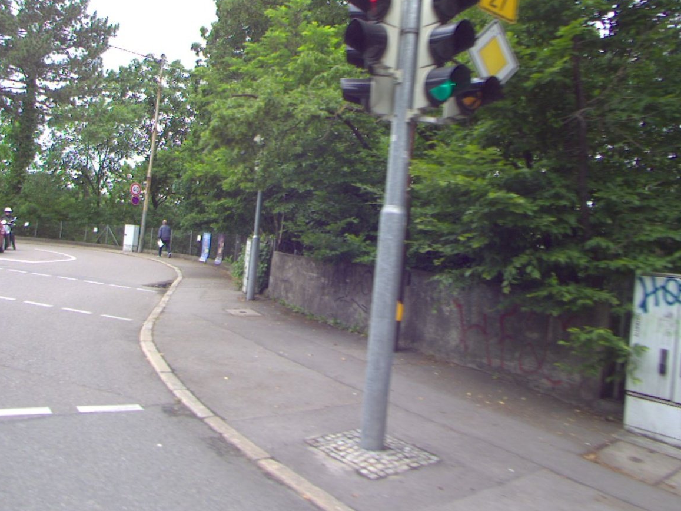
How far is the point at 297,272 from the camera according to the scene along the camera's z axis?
11.1 m

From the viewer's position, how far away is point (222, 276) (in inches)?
715

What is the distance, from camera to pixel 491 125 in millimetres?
6670

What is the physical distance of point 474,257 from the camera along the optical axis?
646cm

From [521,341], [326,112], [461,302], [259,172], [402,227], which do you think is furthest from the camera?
[259,172]

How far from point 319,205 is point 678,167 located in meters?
5.33

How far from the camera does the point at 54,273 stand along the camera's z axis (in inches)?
543

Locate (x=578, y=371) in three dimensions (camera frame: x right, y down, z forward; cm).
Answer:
(226, 106, 583)

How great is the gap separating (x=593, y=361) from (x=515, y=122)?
2.39 meters

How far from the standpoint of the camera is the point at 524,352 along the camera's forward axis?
6.65 m

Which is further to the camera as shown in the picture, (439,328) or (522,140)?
(439,328)

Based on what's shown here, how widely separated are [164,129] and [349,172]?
26822 millimetres

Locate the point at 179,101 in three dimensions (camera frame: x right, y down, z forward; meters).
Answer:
(-9.99, -9.17, 34.98)

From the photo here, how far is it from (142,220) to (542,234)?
2912 cm

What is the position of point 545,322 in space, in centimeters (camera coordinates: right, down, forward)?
(219, 69, 651)

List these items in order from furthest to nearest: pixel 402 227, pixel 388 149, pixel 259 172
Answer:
1. pixel 259 172
2. pixel 388 149
3. pixel 402 227

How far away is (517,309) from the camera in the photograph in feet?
22.2

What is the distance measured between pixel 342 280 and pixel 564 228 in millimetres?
4290

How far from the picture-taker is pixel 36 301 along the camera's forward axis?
29.7 ft

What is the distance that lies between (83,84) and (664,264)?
31907 mm

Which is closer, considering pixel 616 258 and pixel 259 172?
pixel 616 258

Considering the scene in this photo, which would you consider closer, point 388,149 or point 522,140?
point 522,140

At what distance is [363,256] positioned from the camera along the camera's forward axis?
9180mm
